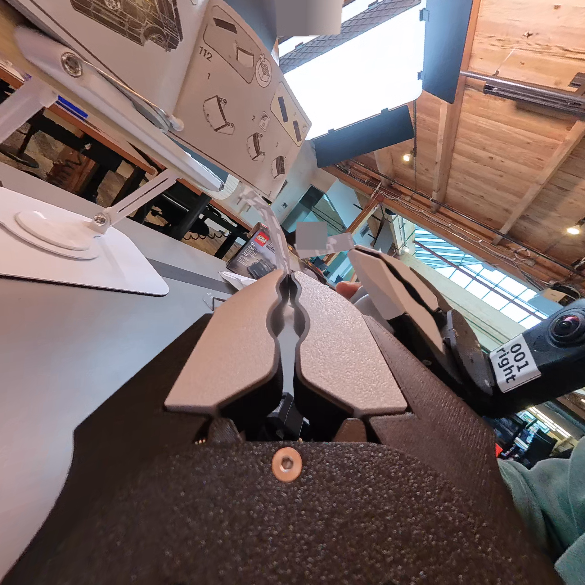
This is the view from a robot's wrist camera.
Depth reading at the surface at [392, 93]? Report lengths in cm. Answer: It's 52 centimetres away.
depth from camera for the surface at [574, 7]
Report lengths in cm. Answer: Approximately 182 centimetres.
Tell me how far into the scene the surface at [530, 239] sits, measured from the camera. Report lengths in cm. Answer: 426 centimetres, roughly.
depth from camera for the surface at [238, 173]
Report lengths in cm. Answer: Maybe 30 centimetres.
